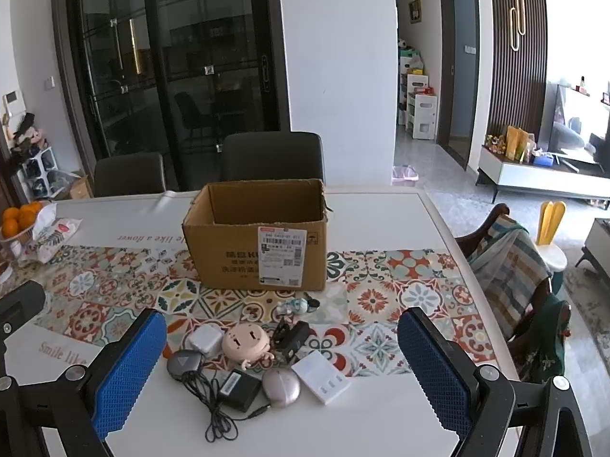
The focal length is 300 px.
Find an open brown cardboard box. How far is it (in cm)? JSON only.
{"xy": [258, 234], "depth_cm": 44.9}
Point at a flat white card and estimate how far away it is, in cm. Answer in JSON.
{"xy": [321, 383], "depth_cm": 34.7}
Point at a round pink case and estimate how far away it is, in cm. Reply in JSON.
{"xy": [246, 342], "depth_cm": 39.1}
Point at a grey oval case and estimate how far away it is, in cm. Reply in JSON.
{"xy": [281, 386], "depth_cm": 33.7}
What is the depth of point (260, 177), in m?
1.001
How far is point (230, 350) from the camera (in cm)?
38.3
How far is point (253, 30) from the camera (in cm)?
133.0
